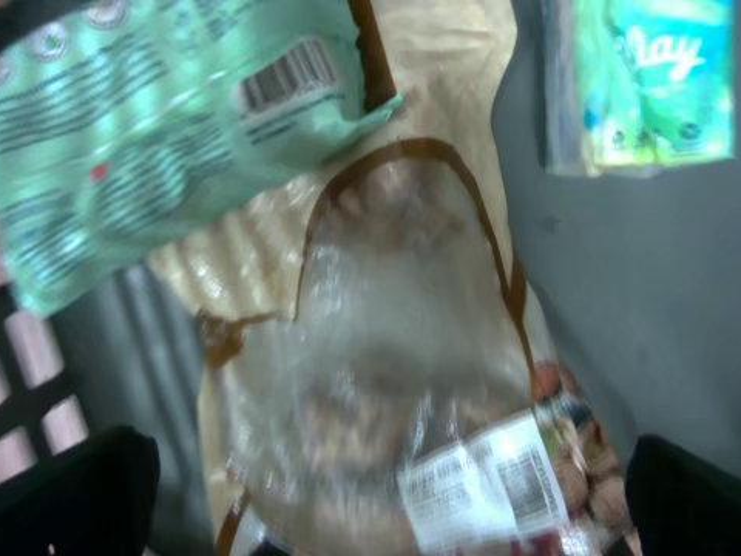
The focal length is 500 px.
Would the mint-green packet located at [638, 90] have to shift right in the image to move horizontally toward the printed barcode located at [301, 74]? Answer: no
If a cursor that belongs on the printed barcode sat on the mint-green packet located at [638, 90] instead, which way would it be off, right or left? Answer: right
